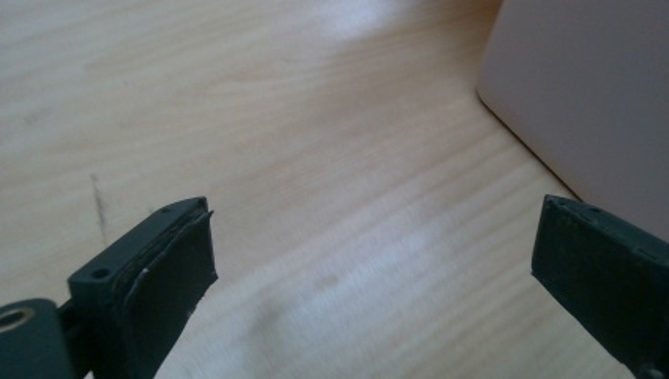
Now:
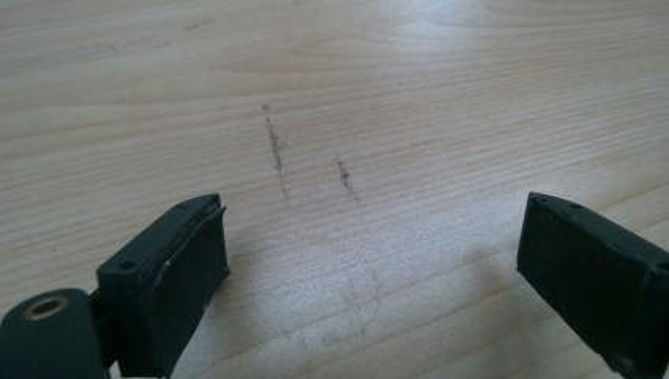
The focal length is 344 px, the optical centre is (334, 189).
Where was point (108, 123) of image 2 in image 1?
out of view
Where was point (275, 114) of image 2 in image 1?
[100, 181]
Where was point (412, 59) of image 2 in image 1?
[218, 114]
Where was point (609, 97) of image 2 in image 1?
[373, 118]
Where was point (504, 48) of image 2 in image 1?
[294, 92]
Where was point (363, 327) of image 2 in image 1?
hidden
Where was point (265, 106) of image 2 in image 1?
[92, 176]
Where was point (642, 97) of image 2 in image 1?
[398, 113]
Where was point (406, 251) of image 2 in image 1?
hidden
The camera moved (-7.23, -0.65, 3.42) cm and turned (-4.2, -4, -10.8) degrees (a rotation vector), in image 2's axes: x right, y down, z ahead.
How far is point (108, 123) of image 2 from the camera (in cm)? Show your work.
In image 1: out of view, so can't triangulate
Estimated depth: about 13.0 cm
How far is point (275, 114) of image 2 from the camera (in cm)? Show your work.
In image 1: (100, 181)
Lens distortion: small
Corrected for the turn = (100, 181) rotated by (4.2, 4, 10.8) degrees = (139, 117)
Parallax in x = 139 - 275 = -136 px
Pixels from centre = 139 - 334 = -195 px
Depth = (focal length * move right - pixels from centre * move ahead) / parallax = (344 * (-7.23) - (-195) * 3.42) / (-136) = (-2487.12 - (-666.9)) / (-136) = -1820.22 / (-136) = 13.4 cm
